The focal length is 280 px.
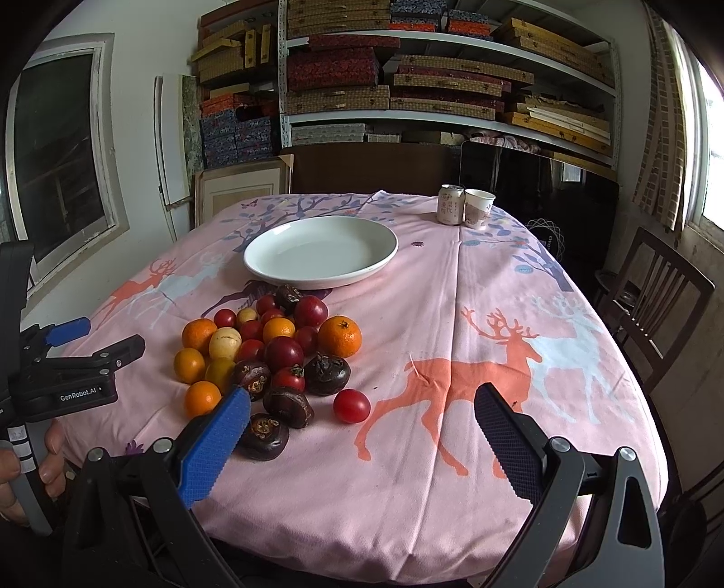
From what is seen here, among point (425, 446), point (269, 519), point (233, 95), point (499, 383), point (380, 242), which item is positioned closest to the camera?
point (269, 519)

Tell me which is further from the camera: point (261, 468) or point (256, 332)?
point (256, 332)

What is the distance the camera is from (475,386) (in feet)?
0.820

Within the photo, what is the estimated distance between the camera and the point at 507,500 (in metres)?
0.151

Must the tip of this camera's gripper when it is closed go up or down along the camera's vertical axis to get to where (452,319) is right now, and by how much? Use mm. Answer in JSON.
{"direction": "up", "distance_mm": 23}

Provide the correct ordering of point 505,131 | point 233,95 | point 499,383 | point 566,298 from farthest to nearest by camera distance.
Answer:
1. point 233,95
2. point 505,131
3. point 566,298
4. point 499,383

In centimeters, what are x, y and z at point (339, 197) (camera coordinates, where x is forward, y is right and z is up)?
(78.0, -7.4, 32.8)

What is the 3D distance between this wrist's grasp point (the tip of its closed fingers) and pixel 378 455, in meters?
0.102

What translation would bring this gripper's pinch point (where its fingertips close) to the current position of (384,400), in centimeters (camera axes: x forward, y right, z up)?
(11.4, 1.7, -4.7)

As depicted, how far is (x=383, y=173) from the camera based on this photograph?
4.241 feet

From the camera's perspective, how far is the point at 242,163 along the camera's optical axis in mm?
1337

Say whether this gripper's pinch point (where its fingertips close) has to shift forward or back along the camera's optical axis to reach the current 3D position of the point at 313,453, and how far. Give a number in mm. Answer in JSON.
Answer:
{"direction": "forward", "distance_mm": 67}

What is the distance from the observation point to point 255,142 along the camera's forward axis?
1.344m

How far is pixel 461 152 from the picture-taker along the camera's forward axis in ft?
3.630

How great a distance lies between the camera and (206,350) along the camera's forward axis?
271mm

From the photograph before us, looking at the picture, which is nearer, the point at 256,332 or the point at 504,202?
the point at 256,332

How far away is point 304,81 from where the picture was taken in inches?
38.96

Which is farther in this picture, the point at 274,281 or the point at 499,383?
the point at 274,281

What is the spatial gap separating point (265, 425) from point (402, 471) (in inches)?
4.39

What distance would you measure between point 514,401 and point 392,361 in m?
0.133

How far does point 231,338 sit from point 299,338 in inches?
2.88

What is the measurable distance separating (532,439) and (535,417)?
0.629 feet

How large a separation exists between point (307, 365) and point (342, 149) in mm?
1338

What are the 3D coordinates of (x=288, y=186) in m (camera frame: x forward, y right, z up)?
(1.332, -0.399, 0.645)

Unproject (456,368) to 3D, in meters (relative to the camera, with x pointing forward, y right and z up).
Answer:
(0.272, 0.095, -0.062)

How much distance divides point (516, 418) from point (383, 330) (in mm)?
249

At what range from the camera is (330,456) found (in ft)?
0.638
